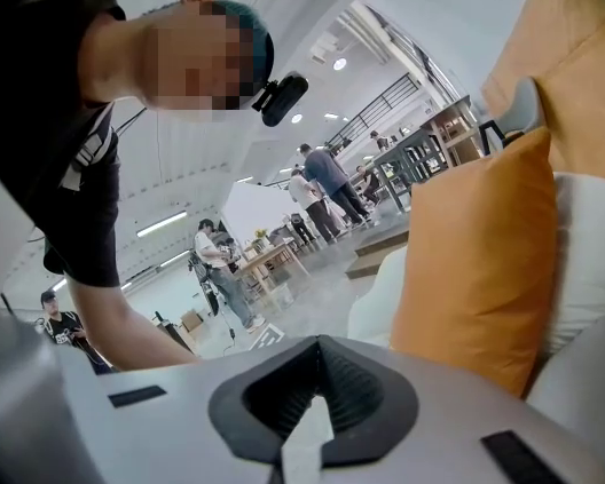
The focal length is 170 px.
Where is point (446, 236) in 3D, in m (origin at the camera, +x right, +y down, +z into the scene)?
(0.278, -0.015, 0.273)

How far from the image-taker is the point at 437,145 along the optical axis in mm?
1663

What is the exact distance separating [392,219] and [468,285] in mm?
2132

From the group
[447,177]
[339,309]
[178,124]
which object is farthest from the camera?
[178,124]

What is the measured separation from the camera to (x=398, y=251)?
2.104 ft

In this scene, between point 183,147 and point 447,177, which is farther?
point 183,147

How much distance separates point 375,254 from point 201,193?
4.082m

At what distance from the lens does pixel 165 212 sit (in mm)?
3520

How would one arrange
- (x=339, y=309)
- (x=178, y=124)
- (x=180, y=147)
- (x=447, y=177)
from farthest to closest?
(x=180, y=147) > (x=178, y=124) > (x=339, y=309) > (x=447, y=177)

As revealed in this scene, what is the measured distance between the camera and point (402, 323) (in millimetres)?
375

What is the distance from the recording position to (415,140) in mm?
1713

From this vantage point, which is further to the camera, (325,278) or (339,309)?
(325,278)

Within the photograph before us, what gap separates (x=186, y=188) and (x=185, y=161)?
0.745m

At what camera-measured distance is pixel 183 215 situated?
363.7cm

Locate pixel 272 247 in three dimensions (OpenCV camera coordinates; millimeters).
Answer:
(-411, 76, 2323)

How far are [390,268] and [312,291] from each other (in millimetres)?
1813

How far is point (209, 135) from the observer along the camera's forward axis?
250.5 cm

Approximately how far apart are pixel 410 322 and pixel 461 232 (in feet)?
0.774

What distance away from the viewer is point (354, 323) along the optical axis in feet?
2.022

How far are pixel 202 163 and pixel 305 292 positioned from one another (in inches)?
122.09

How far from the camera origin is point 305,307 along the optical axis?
203.4cm

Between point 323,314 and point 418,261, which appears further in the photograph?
point 323,314

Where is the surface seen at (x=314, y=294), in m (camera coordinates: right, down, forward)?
(0.153, 0.686, 2.178)
